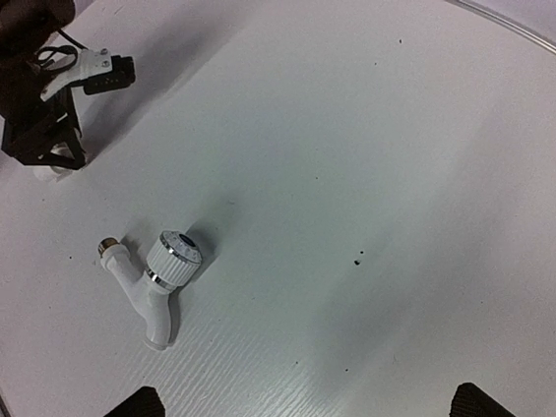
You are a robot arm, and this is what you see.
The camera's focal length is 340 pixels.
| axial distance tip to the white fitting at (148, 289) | 13.4 cm. |
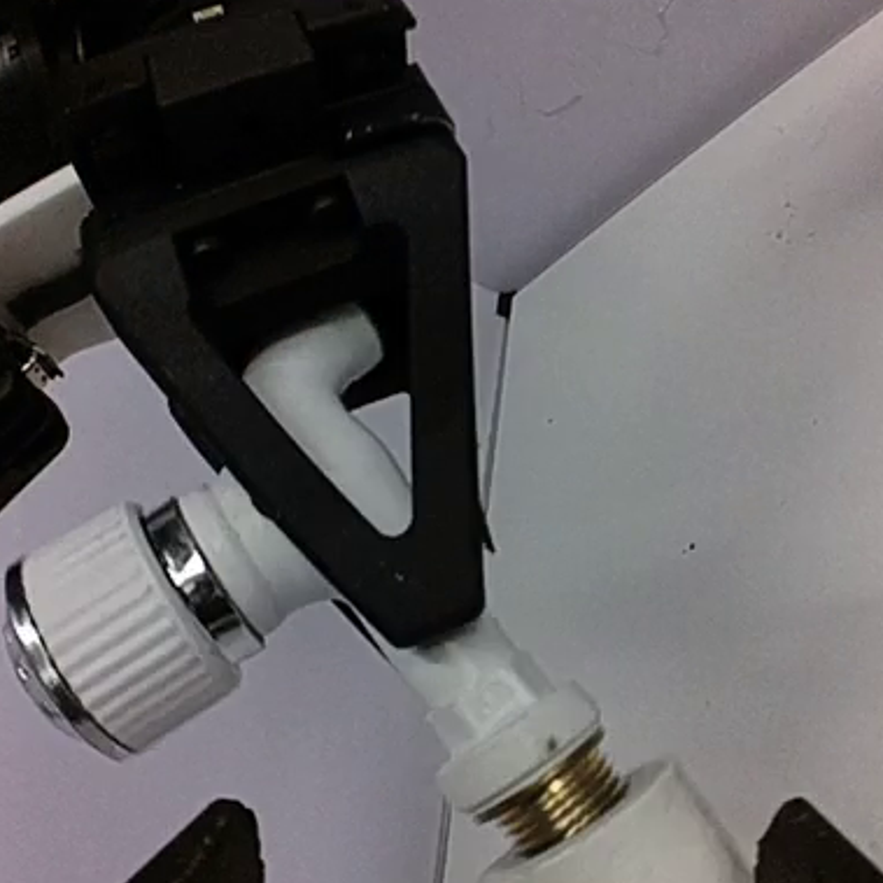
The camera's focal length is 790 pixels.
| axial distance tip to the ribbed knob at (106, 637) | 1.9 cm. |
